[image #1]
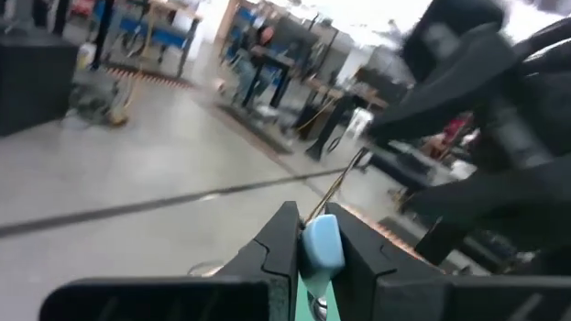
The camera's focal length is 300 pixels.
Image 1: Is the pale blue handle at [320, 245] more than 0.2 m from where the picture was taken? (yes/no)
no
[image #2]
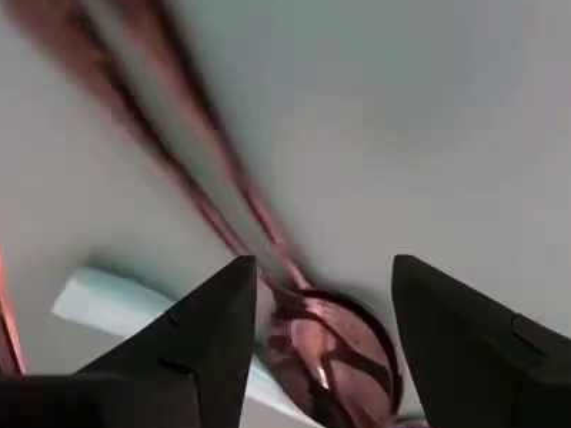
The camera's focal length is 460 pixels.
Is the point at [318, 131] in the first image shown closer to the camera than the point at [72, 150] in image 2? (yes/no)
no
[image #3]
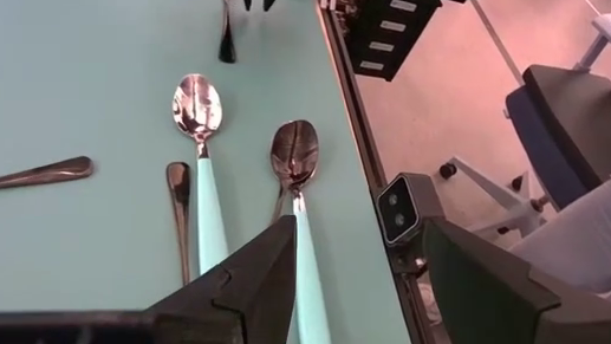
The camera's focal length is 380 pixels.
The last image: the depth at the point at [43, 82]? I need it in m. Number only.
0.30
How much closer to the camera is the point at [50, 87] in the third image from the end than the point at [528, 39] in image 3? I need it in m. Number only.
0.69
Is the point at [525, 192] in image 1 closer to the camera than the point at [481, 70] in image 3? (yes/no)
yes
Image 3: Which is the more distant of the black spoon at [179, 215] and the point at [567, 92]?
point at [567, 92]
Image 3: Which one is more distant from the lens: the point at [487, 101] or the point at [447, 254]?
point at [487, 101]
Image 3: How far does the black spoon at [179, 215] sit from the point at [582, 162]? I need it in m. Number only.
1.07
